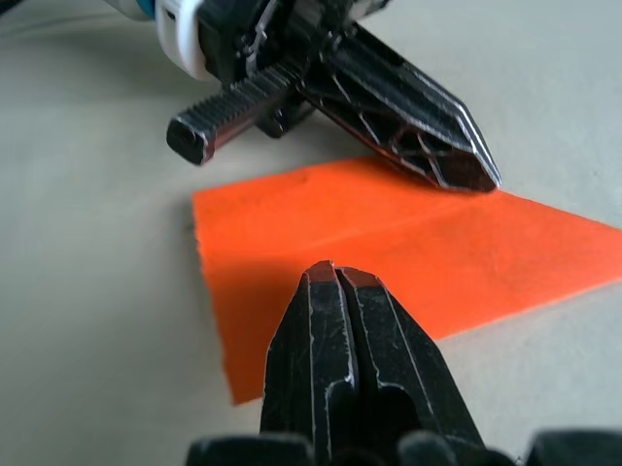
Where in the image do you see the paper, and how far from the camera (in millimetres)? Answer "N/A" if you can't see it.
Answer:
[389, 233], 128 millimetres
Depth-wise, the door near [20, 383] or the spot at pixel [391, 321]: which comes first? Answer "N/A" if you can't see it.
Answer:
N/A
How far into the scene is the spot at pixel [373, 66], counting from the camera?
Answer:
124 millimetres
